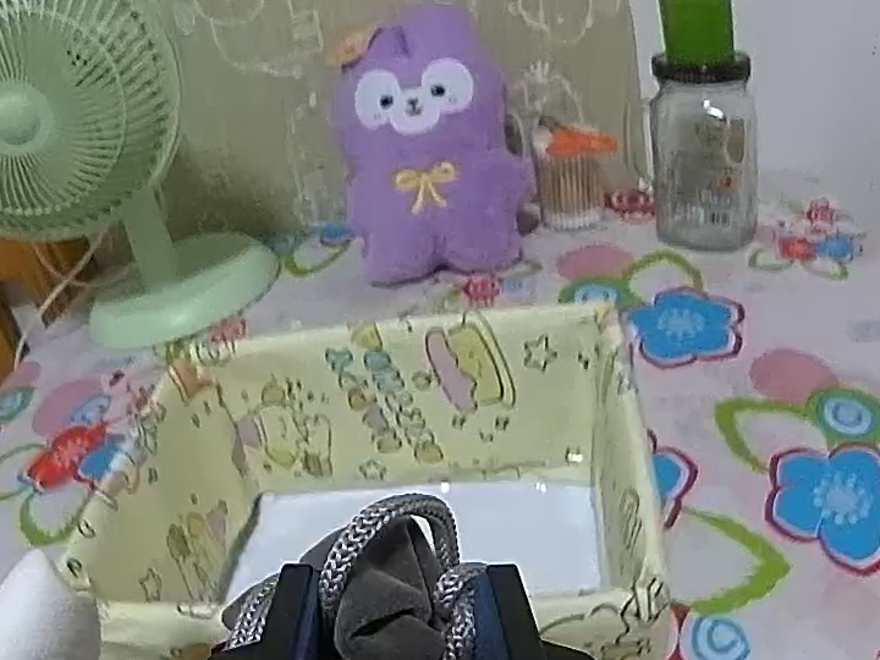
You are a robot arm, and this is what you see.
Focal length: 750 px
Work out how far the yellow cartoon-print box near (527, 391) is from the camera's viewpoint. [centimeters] In this image, the depth of the yellow cartoon-print box near (527, 391) is roughly 32.0 centimeters.
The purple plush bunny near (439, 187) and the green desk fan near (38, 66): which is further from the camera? Between the purple plush bunny near (439, 187) and the green desk fan near (38, 66), the greater distance from the camera belongs to the purple plush bunny.
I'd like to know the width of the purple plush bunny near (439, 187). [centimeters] The purple plush bunny near (439, 187) is roughly 12.3 centimeters across.
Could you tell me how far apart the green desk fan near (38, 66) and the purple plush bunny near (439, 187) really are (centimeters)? The segment joining the green desk fan near (38, 66) and the purple plush bunny near (439, 187) has a length of 29.1 centimeters.
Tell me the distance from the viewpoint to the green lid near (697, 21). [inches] From the viewpoint of this photo, the green lid near (697, 21) is 16.9 inches away.
